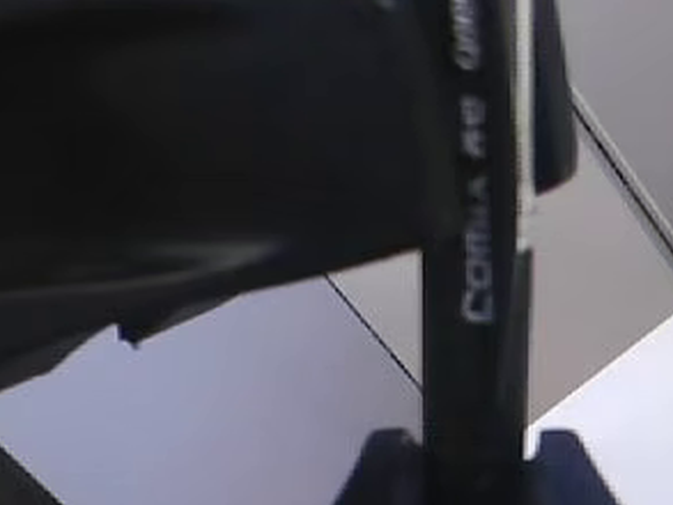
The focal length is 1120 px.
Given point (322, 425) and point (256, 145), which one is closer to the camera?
point (256, 145)

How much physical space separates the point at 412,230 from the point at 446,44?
0.050 feet

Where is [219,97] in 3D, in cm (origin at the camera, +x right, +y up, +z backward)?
(-1.0, 1.4, -10.0)

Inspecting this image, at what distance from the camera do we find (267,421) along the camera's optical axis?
1441 millimetres

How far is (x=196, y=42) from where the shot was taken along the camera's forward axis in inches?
3.92

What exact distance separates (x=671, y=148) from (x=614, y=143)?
0.08m

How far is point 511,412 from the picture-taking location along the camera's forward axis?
9.8cm

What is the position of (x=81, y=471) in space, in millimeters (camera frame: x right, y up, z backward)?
(-295, -257, -1385)

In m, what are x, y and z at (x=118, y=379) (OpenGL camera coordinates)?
(-0.252, -0.149, -1.371)

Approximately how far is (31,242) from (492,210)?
0.05 meters

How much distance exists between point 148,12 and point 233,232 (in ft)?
0.07

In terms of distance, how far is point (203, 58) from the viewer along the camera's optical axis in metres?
0.10

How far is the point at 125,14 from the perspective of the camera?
10.2cm

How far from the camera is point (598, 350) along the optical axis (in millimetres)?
1447

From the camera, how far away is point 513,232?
3.61 inches

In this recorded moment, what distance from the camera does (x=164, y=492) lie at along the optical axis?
142.0 cm

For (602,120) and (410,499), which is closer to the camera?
(410,499)

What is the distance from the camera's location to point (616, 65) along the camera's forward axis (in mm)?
1342

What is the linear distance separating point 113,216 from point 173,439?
1326 mm
